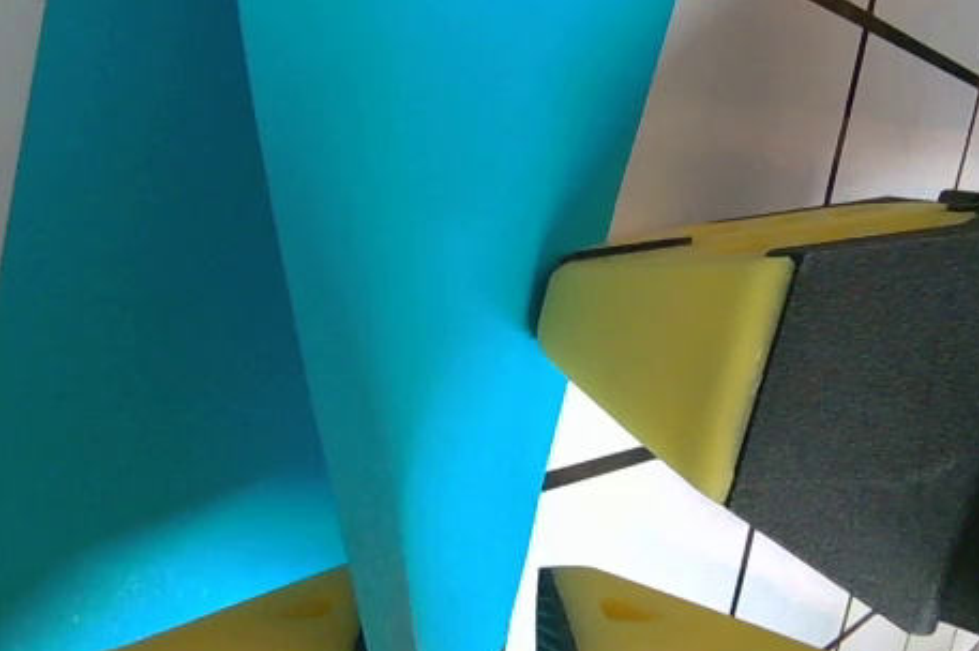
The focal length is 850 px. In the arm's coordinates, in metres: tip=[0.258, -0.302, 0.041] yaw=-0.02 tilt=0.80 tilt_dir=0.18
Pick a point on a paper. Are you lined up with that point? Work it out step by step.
Paper: pixel (440, 161)
Where the gripper would land if it went straight down: (305, 497)
Offset right in the image ~ 0.022 m
Offset up in the image ~ 0.043 m
Image right, in the arm's axes = (cos(yaw), sin(yaw)) = (cos(-0.02), sin(-0.02)) = (1.000, -0.020)
Image up, in the arm's axes = (-sin(yaw), cos(yaw)) = (0.020, 1.000)
Move = offset right * image right + offset up * image up = 0.022 * (1.000, -0.020) + 0.043 * (0.020, 1.000) = (0.023, 0.043) m
Target = tip + move = (0.258, -0.302) + (0.023, 0.043) = (0.281, -0.259) m
Distance to move = sqrt(0.023**2 + 0.043**2) = 0.049 m
Lined up (within 0.02 m)? 0.049 >= 0.02, so no
